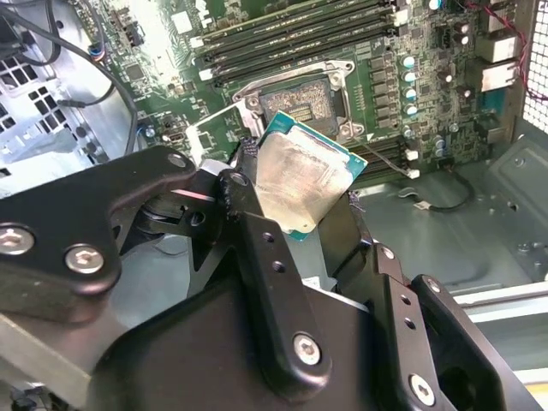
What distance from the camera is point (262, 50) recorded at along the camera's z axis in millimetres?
263

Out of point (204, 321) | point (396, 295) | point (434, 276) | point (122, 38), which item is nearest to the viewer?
point (204, 321)

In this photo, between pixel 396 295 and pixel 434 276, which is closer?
pixel 396 295

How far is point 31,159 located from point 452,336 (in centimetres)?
26.7

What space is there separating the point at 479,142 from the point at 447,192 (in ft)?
0.188

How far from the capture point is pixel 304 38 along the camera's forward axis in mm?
258

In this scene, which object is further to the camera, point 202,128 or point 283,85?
point 202,128

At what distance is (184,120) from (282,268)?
25.1cm

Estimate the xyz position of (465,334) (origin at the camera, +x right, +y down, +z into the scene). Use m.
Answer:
(0.054, 0.036, 0.094)

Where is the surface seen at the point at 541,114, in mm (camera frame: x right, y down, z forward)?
(187, -62, 233)

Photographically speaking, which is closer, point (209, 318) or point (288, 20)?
point (209, 318)

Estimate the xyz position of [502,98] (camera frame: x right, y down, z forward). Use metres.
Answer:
(0.185, -0.085, 0.270)

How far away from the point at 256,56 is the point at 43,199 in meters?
0.231

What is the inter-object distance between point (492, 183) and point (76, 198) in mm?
292

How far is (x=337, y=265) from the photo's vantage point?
0.429 ft

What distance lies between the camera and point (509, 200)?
0.248 m

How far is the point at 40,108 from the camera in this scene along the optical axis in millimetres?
281

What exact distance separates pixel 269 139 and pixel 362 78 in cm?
17.6

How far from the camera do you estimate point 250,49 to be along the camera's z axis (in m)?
0.262

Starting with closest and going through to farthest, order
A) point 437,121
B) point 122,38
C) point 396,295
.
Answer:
point 396,295 → point 122,38 → point 437,121

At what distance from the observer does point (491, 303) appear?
0.206 metres

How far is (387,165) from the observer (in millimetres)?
319

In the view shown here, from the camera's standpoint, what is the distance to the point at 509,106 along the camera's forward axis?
0.871 ft
